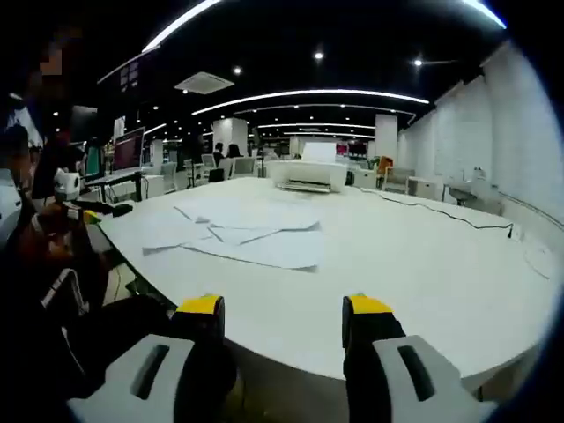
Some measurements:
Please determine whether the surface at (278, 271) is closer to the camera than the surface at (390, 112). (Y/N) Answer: Y.
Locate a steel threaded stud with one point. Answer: I don't see the steel threaded stud anywhere in the frame.
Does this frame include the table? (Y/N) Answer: Y.
